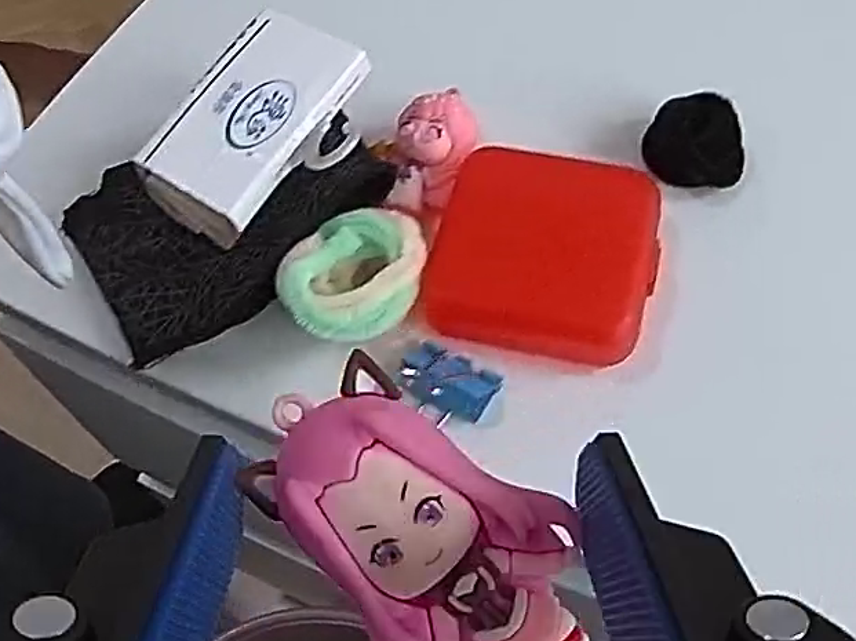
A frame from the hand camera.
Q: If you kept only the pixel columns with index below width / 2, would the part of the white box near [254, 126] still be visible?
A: Yes.
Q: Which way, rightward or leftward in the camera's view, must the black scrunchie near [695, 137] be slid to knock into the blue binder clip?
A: Leftward.
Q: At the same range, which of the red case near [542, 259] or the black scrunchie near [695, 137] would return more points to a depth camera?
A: The red case.
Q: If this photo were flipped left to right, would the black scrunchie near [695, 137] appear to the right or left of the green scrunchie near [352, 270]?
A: Left.
